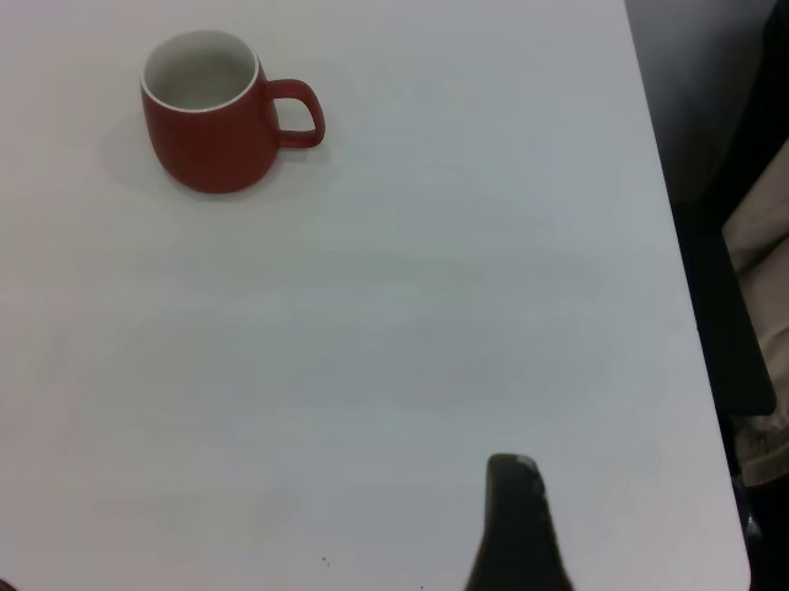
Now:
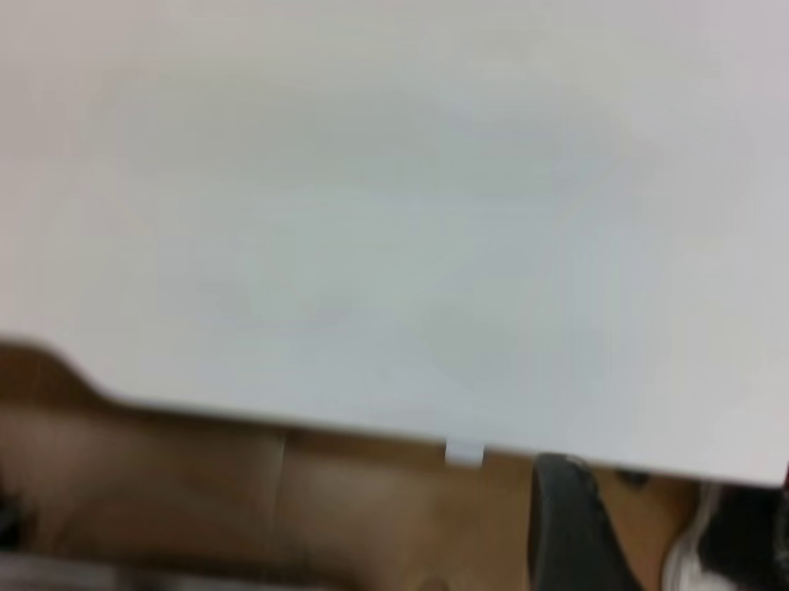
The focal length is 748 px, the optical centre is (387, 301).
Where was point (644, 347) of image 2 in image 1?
[569, 501]
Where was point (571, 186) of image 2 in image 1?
[480, 362]
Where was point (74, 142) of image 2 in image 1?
[23, 369]
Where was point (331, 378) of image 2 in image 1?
[275, 568]
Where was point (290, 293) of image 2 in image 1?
[231, 487]
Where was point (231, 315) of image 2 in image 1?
[173, 516]
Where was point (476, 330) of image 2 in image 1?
[412, 502]
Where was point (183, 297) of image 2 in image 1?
[126, 503]
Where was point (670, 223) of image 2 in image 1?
[571, 385]
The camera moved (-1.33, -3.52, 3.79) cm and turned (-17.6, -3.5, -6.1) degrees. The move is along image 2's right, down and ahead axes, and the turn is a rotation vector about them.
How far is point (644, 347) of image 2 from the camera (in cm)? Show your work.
Match in image 1: (569, 501)
Lens distortion: small
With the camera's turn undone = (569, 501) rotated by (17.6, 3.5, 6.1) degrees = (601, 288)
Shift in y = 288 - 347 = -59 px
Pixels from centre = 288 - 301 = -13 px
Depth = (focal length × move down - pixels from centre × move ahead) / shift = (748 × (-3.52) - (-13) × 3.79) / (-59) = (-2632.96 - (-49.27)) / (-59) = -2583.69 / (-59) = 43.8 cm
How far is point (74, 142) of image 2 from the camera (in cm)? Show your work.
Match in image 1: (23, 369)
Lens distortion: small
With the camera's turn undone = (23, 369) rotated by (17.6, 3.5, 6.1) degrees = (76, 101)
Shift in y = 101 - 142 = -41 px
Pixels from centre = 101 - 301 = -200 px
Depth = (focal length × move down - pixels from centre × move ahead) / shift = (748 × (-3.52) - (-200) × 3.79) / (-41) = (-2632.96 - (-758)) / (-41) = -1874.96 / (-41) = 45.7 cm
